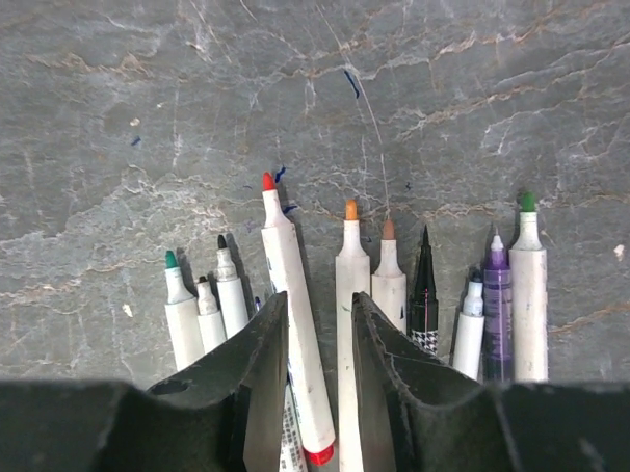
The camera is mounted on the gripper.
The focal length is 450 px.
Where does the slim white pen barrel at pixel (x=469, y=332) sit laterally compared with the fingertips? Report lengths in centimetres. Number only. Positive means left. -5.5
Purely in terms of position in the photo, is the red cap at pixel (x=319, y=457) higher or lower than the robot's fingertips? lower
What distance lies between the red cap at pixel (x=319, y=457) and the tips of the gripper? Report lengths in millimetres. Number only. 67
